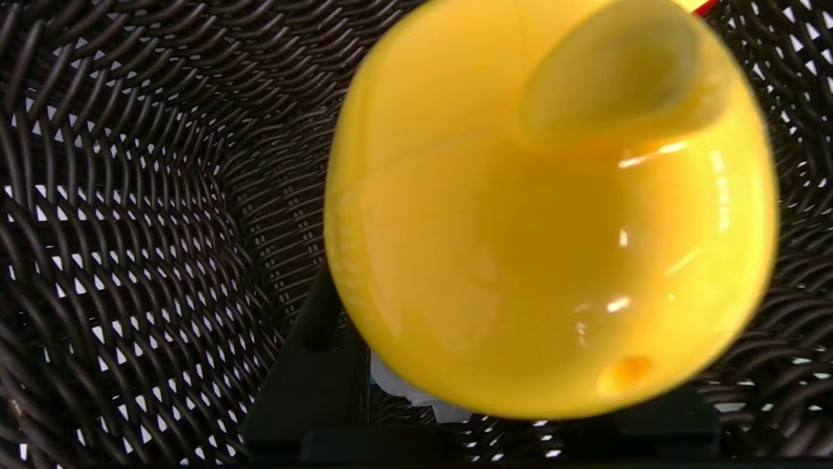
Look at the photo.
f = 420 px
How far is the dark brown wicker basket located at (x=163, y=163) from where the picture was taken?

Approximately 16.5 centimeters.

